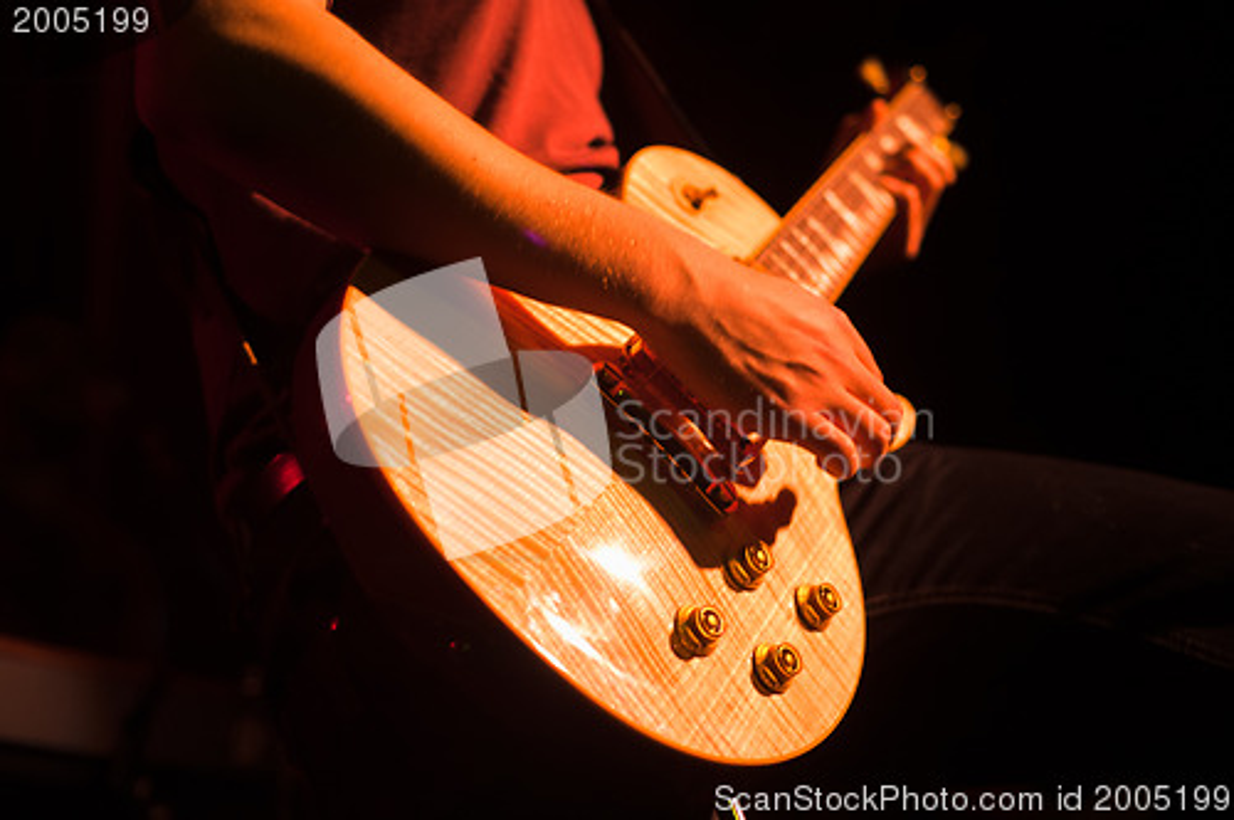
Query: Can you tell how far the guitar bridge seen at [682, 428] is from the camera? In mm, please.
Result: Approx. 450 mm
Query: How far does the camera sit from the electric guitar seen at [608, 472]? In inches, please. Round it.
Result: Approx. 17 in
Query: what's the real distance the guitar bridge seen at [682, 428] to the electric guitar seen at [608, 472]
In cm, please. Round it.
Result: Approx. 5 cm
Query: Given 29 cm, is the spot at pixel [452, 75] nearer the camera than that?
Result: No
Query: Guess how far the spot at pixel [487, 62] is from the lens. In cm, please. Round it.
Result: Approx. 54 cm
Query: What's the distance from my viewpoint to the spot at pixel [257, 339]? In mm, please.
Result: Approx. 479 mm
